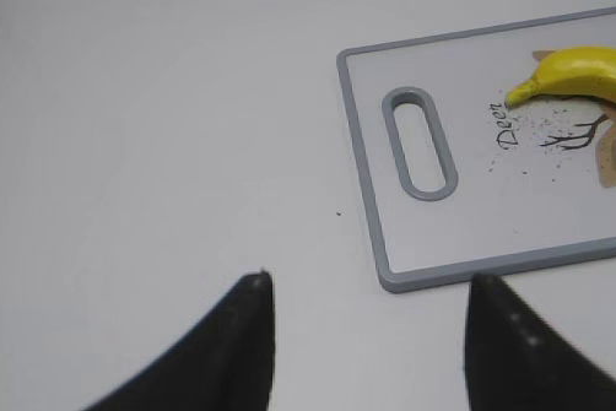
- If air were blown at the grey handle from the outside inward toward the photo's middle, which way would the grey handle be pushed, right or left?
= left
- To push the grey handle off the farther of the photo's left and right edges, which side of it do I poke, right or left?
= right
